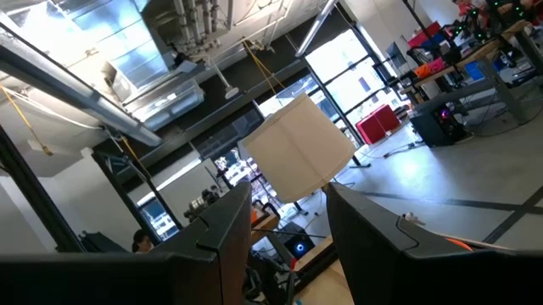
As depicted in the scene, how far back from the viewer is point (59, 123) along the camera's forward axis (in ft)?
11.67

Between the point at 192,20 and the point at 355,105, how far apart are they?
3182mm

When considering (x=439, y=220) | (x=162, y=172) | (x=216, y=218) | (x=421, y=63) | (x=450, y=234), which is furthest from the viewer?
(x=162, y=172)

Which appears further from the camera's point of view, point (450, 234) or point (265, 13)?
point (265, 13)

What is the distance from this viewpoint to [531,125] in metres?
2.76

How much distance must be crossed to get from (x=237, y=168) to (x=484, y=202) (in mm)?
3482

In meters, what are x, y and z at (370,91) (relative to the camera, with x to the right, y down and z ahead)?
(1.849, -1.112, 5.067)

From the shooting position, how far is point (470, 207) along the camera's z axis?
86.00 inches

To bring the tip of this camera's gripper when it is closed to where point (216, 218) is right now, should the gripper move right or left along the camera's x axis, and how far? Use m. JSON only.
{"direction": "left", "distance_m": 0.025}

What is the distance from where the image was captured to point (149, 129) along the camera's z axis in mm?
4069

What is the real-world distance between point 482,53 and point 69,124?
511.3 centimetres

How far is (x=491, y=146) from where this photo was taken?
9.426 ft

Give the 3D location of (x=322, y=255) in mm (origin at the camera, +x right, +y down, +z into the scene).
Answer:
(171, 336, 889)

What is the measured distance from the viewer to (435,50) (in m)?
3.61

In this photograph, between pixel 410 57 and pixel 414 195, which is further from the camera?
pixel 410 57

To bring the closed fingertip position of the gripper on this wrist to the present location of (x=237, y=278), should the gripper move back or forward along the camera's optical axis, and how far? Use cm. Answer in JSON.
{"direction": "back", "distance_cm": 2.8}

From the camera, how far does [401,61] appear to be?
440.2 centimetres

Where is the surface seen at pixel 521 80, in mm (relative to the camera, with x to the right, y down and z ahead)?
(3071, -871, 3331)

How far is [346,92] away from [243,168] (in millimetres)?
2331

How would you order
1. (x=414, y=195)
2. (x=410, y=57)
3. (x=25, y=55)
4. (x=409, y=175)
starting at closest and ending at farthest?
(x=25, y=55)
(x=414, y=195)
(x=409, y=175)
(x=410, y=57)

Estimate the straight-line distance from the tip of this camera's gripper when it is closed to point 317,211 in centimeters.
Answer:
392.2

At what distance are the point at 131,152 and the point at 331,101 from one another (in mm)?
3561

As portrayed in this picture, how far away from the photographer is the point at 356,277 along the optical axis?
0.08 metres

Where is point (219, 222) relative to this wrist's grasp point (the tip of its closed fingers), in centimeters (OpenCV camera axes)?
(-2.4, 0.0, -3.7)

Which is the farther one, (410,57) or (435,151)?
(410,57)

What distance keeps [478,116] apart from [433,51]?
104.1cm

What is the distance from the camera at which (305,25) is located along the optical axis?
5.07 meters
